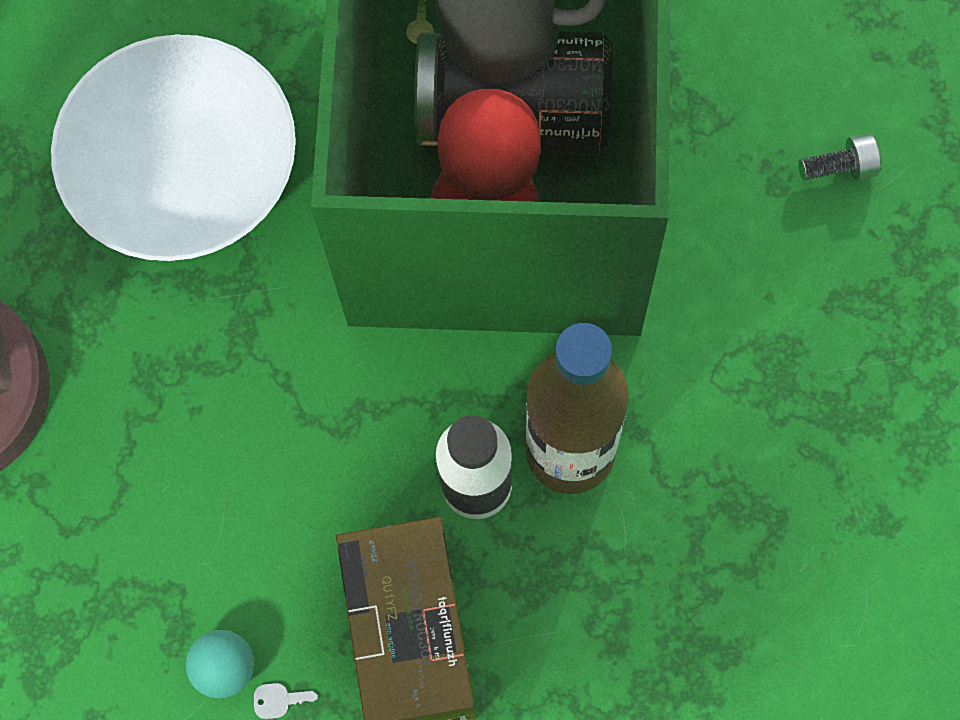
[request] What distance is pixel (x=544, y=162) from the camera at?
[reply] That's 47.1 inches.
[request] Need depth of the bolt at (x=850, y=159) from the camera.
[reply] Roughly 46.2 inches.
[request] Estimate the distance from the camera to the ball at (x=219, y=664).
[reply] Roughly 41.8 inches.
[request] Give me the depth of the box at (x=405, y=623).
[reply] Around 40.8 inches.
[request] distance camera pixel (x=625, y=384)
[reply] 39.6 inches from the camera.
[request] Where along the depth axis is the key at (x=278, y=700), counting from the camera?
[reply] 43.1 inches.
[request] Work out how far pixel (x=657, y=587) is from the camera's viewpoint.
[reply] Its depth is about 43.8 inches.
